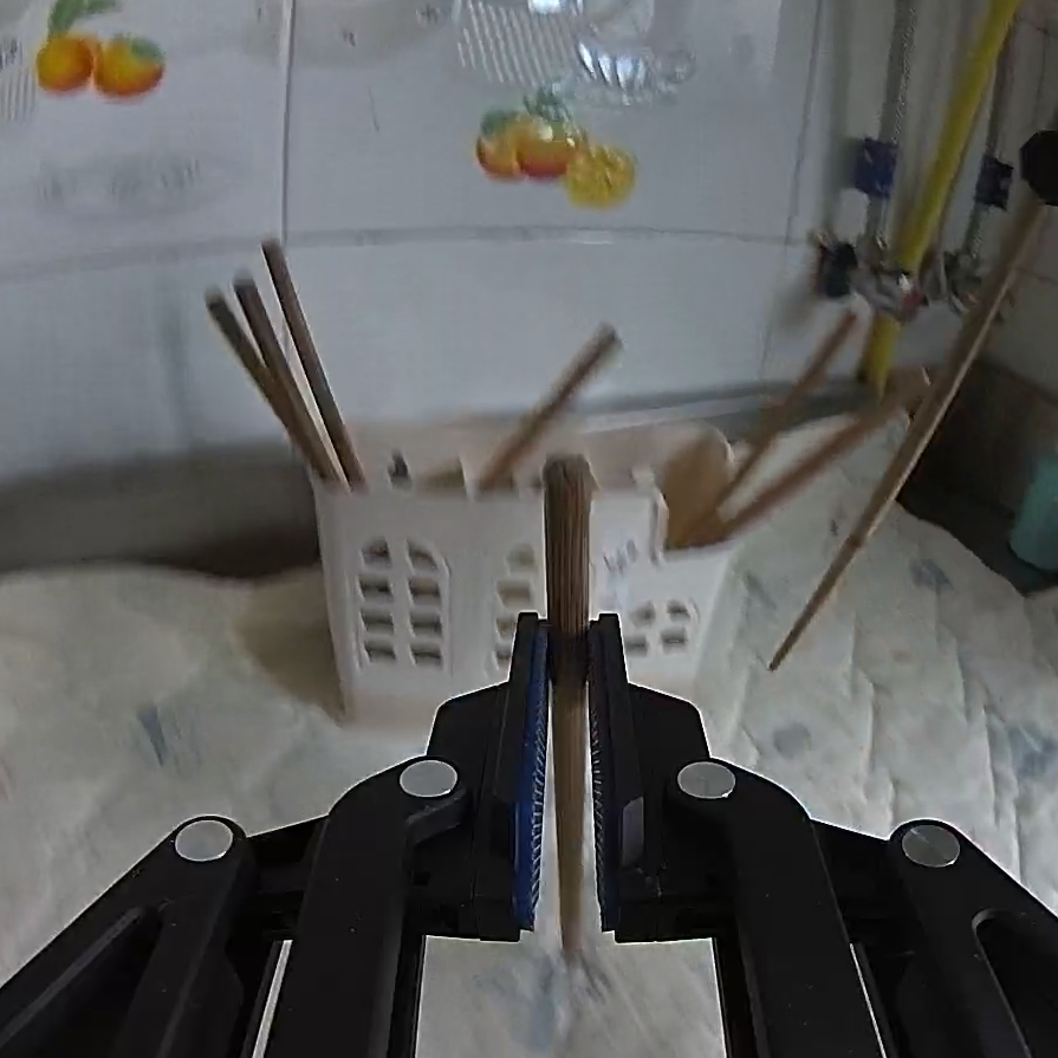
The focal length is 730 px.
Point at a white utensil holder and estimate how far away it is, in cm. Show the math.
Pixel: (430, 581)
Endpoints: (325, 586), (733, 552)
Span in the image = √((733 − 325)² + (586 − 552)²) = 409 px
Real span ≈ 18.9 cm
Distance from the camera = focal length × real span ÷ span in the image = 730 × 18.9 ÷ 409 = 33.7 cm
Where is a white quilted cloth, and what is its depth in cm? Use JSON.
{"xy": [43, 724], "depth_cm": 28.9}
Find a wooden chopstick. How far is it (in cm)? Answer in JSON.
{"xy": [338, 441], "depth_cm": 29.6}
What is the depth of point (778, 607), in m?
0.472
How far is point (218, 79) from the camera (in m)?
0.276
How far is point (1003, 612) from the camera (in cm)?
46.6
